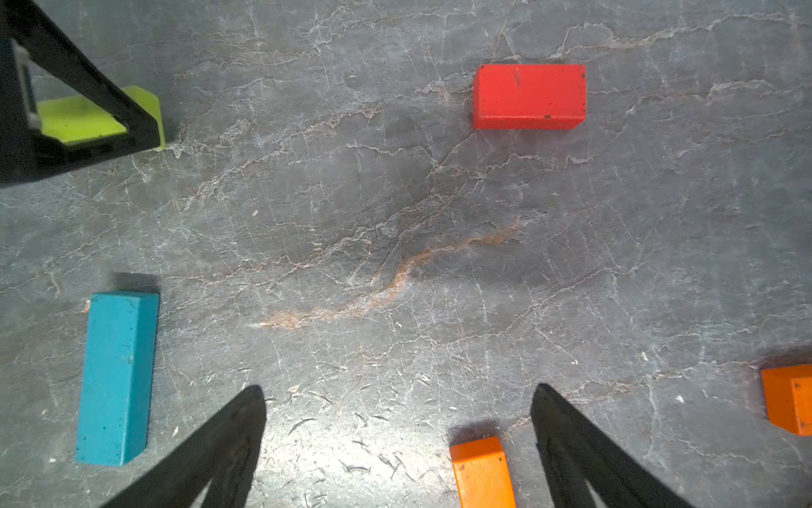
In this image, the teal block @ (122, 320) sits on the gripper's left.
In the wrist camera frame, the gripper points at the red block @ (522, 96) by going up.
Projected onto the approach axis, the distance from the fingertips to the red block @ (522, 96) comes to 11.9 cm.
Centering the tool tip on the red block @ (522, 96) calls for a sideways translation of 6.9 cm right.
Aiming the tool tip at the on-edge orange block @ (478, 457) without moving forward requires 4.2 cm right and 7.8 cm down.
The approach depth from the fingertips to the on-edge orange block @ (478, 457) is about 2.8 cm.
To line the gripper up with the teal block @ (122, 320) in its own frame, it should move 16.1 cm left and 2.1 cm down.
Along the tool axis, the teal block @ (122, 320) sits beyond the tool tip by 6.4 cm.
